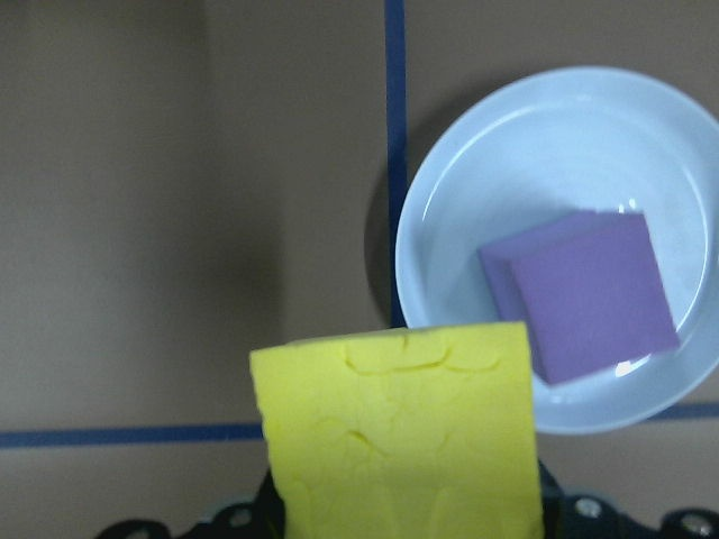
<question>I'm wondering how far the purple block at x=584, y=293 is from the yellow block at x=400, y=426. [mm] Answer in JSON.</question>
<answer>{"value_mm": 153}</answer>
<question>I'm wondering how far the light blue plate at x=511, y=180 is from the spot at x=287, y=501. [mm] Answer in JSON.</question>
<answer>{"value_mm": 202}</answer>
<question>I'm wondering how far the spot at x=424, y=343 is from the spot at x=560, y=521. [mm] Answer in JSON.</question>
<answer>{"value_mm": 46}</answer>
